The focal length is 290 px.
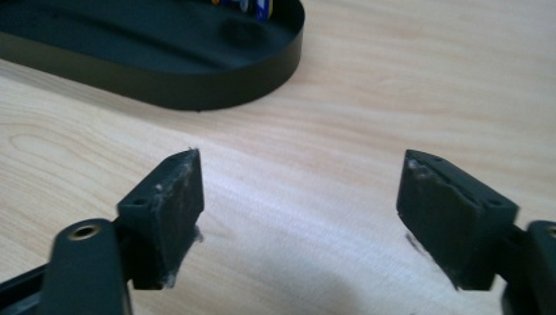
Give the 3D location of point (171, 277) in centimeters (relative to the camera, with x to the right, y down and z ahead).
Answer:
(-2.7, 3.0, 7.1)

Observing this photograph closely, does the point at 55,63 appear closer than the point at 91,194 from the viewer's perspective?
No

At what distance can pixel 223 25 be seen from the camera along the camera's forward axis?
254 millimetres

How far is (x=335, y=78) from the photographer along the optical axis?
0.22 metres

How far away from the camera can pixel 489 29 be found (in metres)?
0.27

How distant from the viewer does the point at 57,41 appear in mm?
235

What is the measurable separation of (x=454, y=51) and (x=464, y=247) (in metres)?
0.24

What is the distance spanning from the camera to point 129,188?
15.2 cm

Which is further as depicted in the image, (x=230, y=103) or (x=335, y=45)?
(x=335, y=45)

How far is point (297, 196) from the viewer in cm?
15.4

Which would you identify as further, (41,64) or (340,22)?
(340,22)

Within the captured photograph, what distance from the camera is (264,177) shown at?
6.30 inches

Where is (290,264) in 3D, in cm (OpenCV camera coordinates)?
(0.6, 4.9, 13.1)

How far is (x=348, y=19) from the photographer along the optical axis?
0.905 feet

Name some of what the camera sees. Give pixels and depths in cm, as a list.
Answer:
- tray wall (197,84): 17.1 cm

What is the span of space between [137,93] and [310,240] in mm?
145

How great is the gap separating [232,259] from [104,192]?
0.08 m

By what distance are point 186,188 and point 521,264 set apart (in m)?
0.08
